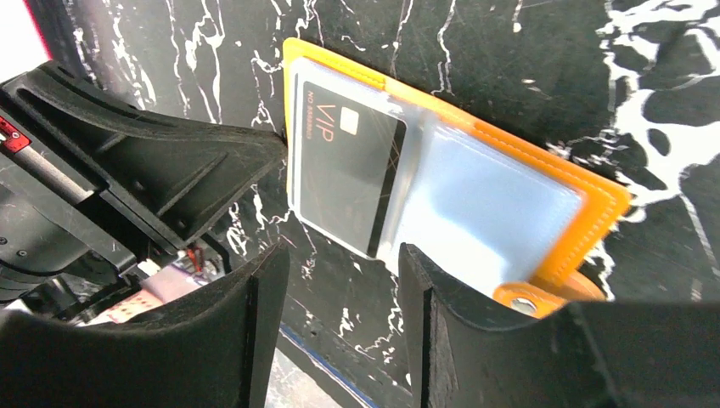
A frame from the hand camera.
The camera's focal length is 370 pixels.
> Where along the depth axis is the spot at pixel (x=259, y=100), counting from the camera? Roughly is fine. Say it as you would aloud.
Nine inches
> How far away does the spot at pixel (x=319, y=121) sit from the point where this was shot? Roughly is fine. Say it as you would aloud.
Seven inches
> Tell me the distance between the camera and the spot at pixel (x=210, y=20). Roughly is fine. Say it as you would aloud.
Eight inches
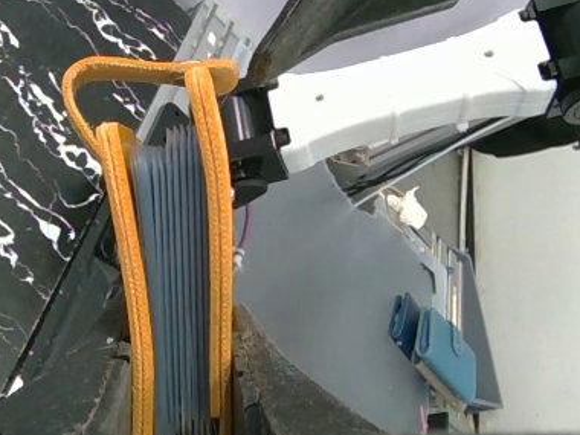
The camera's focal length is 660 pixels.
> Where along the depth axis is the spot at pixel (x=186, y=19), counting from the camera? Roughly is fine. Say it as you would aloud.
Twenty-nine inches
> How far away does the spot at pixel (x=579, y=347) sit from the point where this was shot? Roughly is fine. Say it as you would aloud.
One hundred two inches
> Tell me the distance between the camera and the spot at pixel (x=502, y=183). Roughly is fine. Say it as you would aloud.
One hundred thirty-five inches
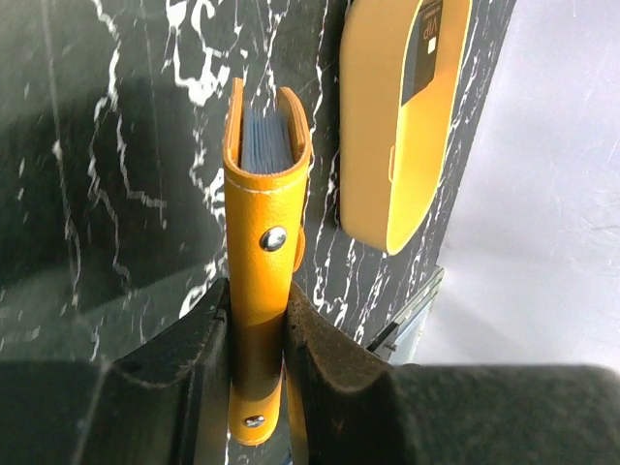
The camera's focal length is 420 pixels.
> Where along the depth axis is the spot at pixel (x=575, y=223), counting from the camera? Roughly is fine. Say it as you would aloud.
Twenty-four inches
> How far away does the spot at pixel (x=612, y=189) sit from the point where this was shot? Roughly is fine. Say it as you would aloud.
Twenty-three inches
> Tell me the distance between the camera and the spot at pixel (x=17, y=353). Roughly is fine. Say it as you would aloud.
Five inches
